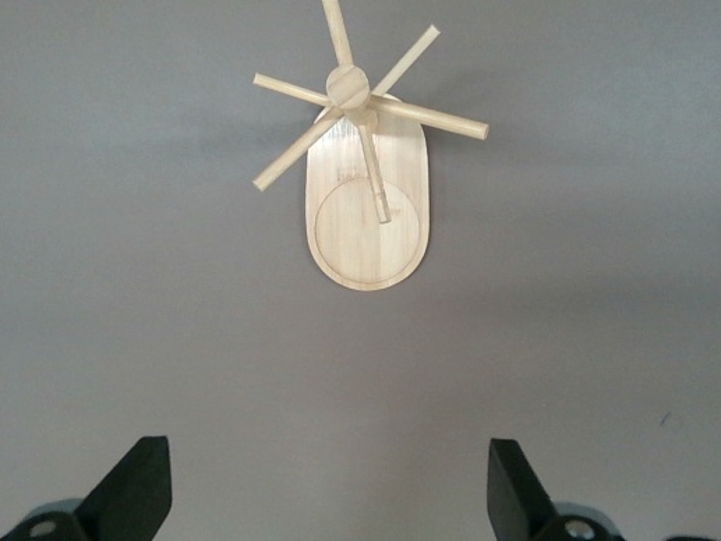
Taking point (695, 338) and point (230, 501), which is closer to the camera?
point (695, 338)

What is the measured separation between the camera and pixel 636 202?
1.961ft

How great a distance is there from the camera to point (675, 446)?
25.67 inches

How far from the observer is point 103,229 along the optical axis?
63.4 centimetres

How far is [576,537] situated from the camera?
10.2 centimetres

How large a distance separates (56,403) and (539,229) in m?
0.629

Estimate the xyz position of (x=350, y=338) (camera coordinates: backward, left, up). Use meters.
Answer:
(-0.645, 0.012, -0.080)

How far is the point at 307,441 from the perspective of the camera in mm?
675

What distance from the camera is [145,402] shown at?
2.217ft

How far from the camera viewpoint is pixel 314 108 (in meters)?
0.594

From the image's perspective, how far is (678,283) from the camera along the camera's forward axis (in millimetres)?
613

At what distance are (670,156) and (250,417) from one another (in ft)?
1.882

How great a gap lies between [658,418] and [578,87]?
15.85 inches

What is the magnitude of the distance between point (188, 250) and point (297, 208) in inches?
5.46

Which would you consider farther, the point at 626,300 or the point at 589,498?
the point at 589,498

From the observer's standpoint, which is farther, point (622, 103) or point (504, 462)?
point (622, 103)

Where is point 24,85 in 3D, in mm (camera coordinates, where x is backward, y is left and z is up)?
(-605, 380, 209)
